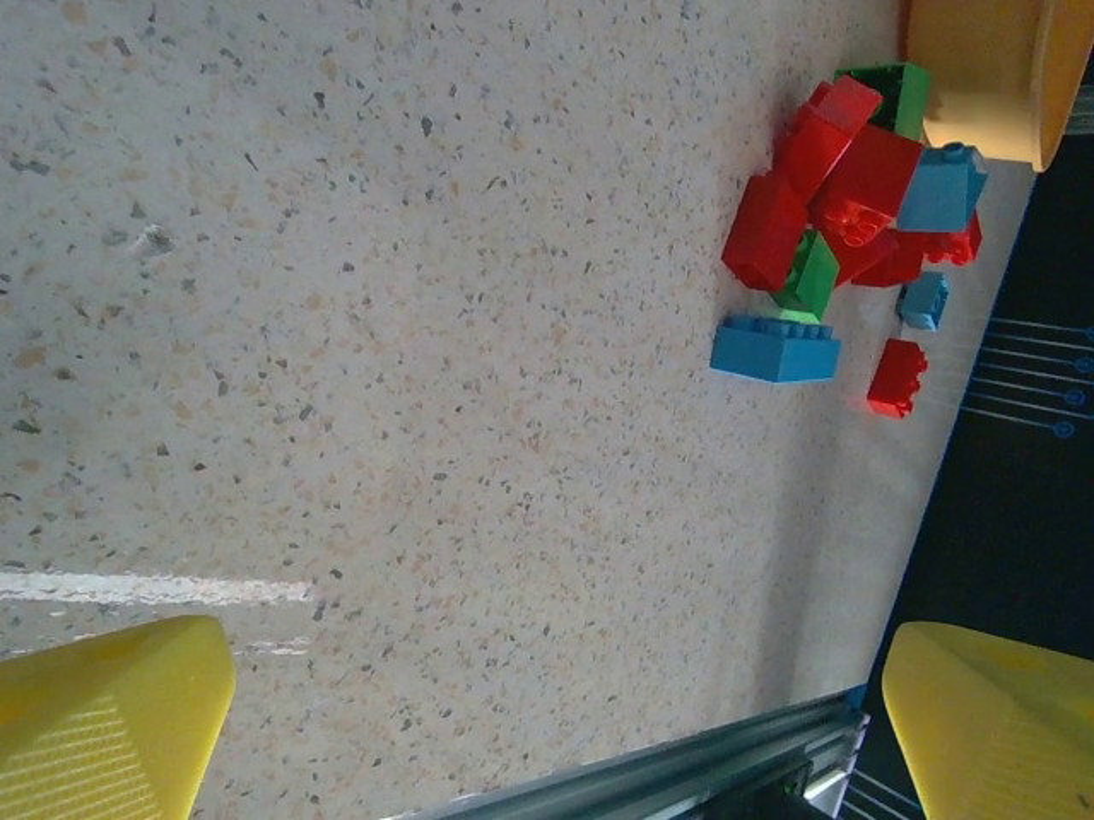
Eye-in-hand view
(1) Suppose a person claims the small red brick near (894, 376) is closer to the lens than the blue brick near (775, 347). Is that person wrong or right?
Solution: Wrong
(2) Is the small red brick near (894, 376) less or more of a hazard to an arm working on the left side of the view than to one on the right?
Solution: Less
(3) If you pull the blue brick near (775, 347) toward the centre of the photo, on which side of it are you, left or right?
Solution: Left
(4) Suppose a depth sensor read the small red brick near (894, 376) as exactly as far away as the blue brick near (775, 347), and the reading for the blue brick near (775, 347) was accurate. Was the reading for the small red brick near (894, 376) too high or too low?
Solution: Too low
